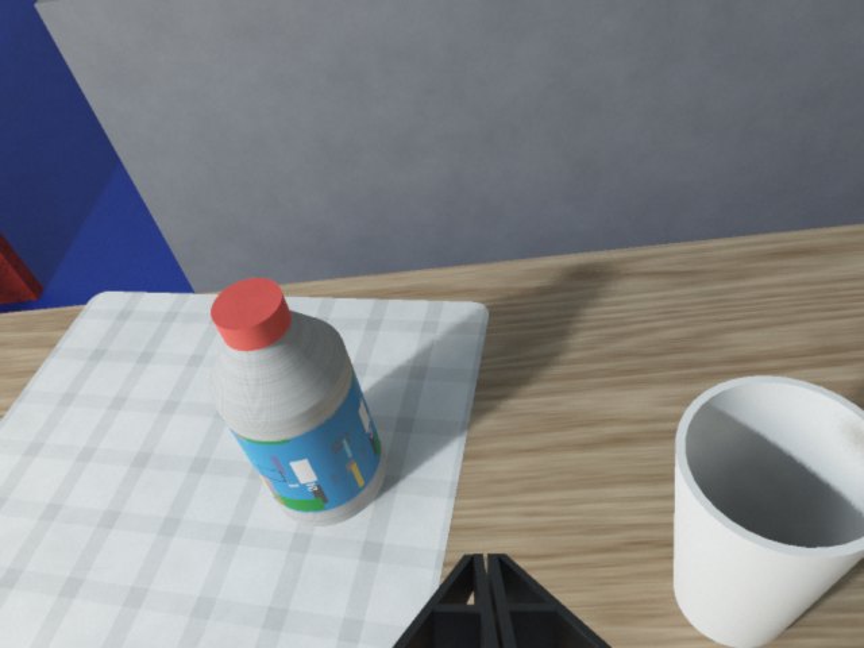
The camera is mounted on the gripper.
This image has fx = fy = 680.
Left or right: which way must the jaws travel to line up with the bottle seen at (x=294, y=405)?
left

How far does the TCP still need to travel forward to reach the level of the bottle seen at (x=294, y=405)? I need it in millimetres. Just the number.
155

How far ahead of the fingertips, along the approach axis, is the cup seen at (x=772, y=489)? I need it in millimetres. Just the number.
139

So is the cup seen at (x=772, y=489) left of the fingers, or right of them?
right

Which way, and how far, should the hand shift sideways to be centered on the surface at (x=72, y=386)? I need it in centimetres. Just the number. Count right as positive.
-24.6

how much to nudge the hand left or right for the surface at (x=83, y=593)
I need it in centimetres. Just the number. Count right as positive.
-18.6

